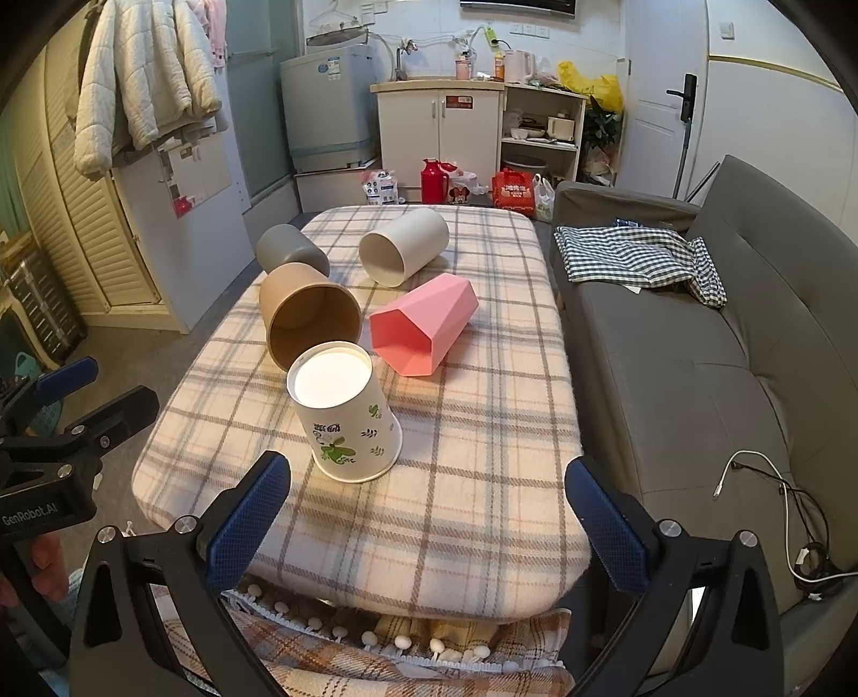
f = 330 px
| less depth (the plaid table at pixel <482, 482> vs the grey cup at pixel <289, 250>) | plaid table |
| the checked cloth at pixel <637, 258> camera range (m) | 0.76 |
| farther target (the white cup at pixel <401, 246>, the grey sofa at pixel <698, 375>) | grey sofa |
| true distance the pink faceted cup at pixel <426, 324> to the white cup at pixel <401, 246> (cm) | 13 |
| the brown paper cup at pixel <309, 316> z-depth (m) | 0.32 |
